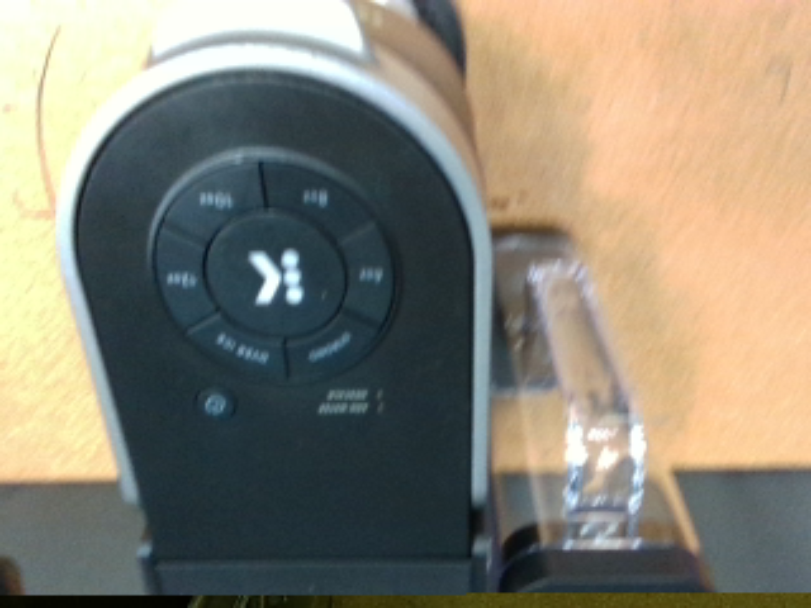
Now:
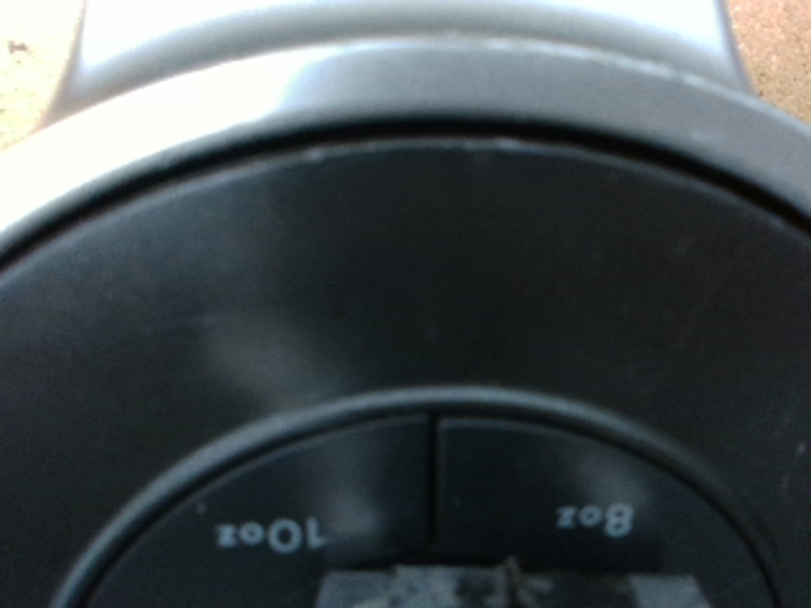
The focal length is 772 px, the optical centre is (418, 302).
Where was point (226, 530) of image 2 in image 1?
[204, 200]
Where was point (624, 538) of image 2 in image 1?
[325, 208]
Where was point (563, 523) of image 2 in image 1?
[305, 201]
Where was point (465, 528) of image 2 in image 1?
[276, 203]
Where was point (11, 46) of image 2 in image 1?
out of view
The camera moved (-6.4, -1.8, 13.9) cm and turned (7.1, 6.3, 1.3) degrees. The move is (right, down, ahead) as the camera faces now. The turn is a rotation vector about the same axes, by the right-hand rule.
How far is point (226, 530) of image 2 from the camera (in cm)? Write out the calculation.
Same point in image 1: (204, 200)
Lens distortion: small
Corrected for the turn = (204, 200) rotated by (-7.1, -6.3, -1.3) degrees = (110, 300)
Parallax in y = 300 - 530 = -230 px
Pixels from centre = 300 - 302 = -2 px
Depth = (focal length * move down - pixels from centre * move ahead) / parallax = (772 * (-1.8) - (-2) * 13.9) / (-230) = (-1389.6 - (-27.8)) / (-230) = -1361.8 / (-230) = 5.9 cm
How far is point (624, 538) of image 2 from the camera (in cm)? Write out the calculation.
Same point in image 1: (325, 208)
Lens distortion: small
Corrected for the turn = (325, 208) rotated by (-7.1, -6.3, -1.3) degrees = (237, 306)
Parallax in x = 237 - 624 = -387 px
Pixels from centre = 237 - 418 = -181 px
Depth = (focal length * move right - pixels from centre * move ahead) / parallax = (772 * (-6.4) - (-181) * 13.9) / (-387) = (-4940.8 - (-2515.9)) / (-387) = -2424.9 / (-387) = 6.3 cm
